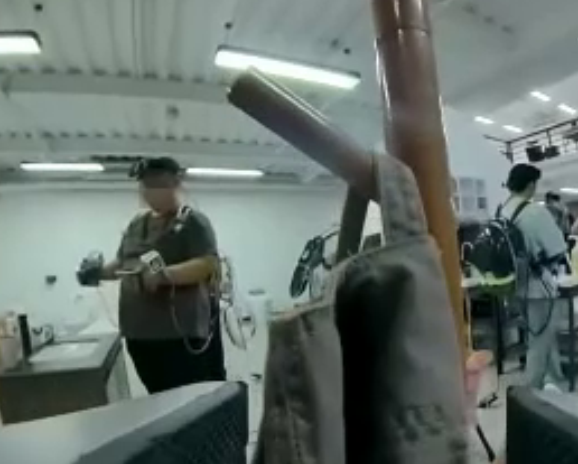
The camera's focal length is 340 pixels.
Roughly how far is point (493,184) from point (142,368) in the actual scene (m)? It's about 4.70 metres.
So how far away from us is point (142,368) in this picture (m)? Roughly 2.02 metres.
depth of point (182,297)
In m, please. Looks like 1.91 metres.
